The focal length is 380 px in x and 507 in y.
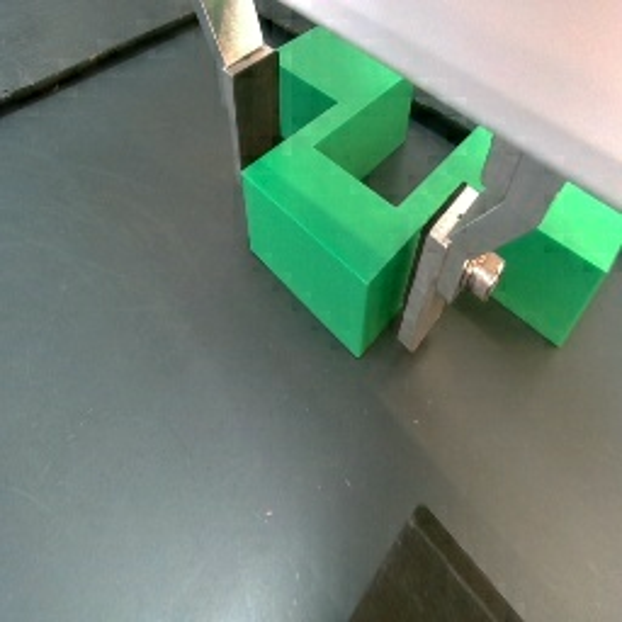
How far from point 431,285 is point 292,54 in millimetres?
123

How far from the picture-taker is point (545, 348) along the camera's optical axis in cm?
13.9

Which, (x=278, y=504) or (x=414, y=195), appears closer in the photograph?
(x=278, y=504)

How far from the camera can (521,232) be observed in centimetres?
9.3

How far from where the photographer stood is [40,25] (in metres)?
0.227

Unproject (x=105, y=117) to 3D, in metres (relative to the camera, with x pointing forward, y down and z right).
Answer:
(0.220, -0.086, -0.115)

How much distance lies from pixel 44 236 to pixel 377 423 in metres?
0.158

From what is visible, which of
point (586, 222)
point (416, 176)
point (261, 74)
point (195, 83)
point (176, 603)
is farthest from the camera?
point (195, 83)

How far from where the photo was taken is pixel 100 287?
0.512 ft

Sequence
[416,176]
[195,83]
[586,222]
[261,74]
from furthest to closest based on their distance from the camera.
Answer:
[195,83]
[416,176]
[261,74]
[586,222]

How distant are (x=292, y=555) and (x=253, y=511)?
1.5 cm

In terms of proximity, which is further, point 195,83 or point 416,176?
point 195,83

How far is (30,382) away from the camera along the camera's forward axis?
134mm

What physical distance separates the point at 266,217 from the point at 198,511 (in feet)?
0.258

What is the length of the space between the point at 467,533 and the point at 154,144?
0.199 m

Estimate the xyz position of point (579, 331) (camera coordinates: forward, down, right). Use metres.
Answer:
(0.143, 0.005, 0.104)

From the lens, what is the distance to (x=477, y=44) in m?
0.061

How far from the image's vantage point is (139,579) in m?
0.104

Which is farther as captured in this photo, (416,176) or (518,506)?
(416,176)

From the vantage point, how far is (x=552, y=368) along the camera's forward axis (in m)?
0.135

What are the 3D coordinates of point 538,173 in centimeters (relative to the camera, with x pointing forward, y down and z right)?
(8.4, -2.4, 5.3)

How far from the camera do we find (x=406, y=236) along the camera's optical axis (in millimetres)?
124
